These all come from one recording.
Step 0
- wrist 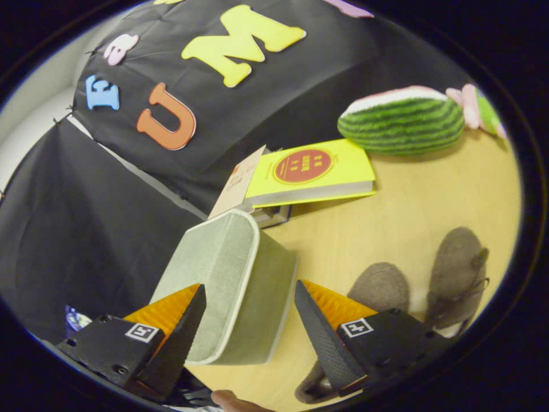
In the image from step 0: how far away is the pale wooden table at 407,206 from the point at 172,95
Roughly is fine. That's roughly 85 centimetres.
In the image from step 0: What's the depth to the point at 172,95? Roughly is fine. It's about 54 centimetres away.
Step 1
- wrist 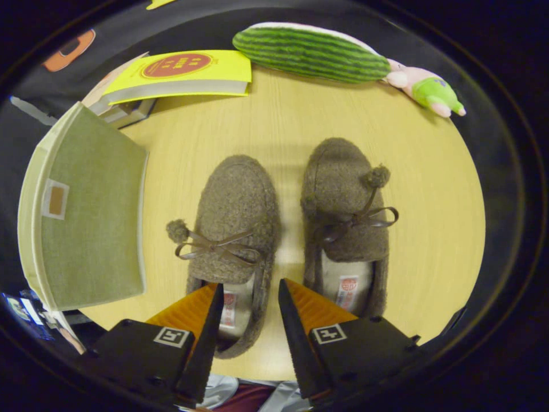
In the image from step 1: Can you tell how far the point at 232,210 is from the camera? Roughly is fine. The camera is 15 centimetres from the point at 232,210.
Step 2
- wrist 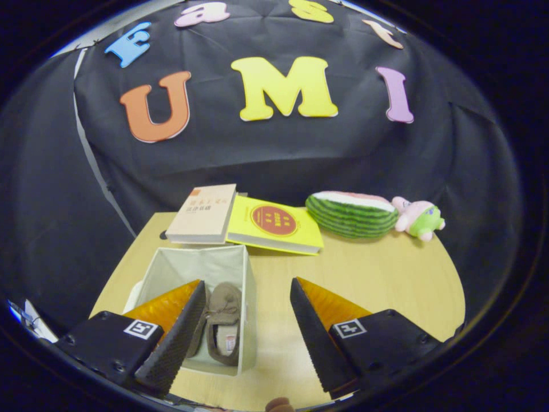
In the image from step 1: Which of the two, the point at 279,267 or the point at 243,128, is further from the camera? It would be the point at 243,128.
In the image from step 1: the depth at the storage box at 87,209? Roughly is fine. The camera is 13 centimetres from the storage box at 87,209.
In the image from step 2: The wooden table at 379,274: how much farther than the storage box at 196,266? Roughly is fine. The wooden table at 379,274 sits 8 centimetres further back.
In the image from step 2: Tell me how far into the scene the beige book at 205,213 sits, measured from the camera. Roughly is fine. I'd estimate 52 centimetres.
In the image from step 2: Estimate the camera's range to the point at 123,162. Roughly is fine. Its depth is about 64 centimetres.
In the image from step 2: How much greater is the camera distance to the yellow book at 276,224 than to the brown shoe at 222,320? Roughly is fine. Approximately 22 centimetres.
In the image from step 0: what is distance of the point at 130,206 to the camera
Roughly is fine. Maybe 82 centimetres.
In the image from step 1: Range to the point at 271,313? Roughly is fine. 20 centimetres or so.
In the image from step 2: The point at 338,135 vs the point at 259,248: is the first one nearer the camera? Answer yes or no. No.
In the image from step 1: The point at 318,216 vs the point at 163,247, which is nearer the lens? The point at 318,216 is nearer the lens.
